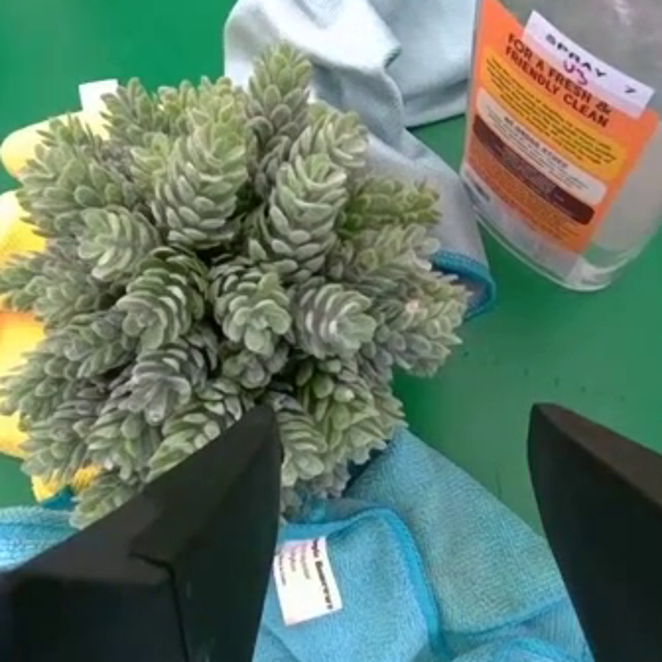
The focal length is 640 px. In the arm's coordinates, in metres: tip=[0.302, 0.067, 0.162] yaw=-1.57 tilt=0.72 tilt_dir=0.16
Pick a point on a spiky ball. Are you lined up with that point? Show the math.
Spiky ball: pixel (225, 278)
Where the gripper would land if lowered straight down: (421, 511)
Error right in the image ~ -0.046 m
Error up in the image ~ 0.050 m
Image right, in the arm's axes = (cos(yaw), sin(yaw)) = (cos(-1.57), sin(-1.57)) = (0.001, -1.000)
Image up, in the arm's axes = (-sin(yaw), cos(yaw)) = (1.000, 0.001)
Move = error right * image right + error up * image up = -0.046 * (0.001, -1.000) + 0.050 * (1.000, 0.001) = (0.050, 0.046) m
Target = tip + move = (0.302, 0.067) + (0.050, 0.046) = (0.352, 0.113) m
Length of the move = sqrt(0.050**2 + 0.046**2) = 0.068 m
Lined up (within 0.02 m)? 0.068 >= 0.02, so no
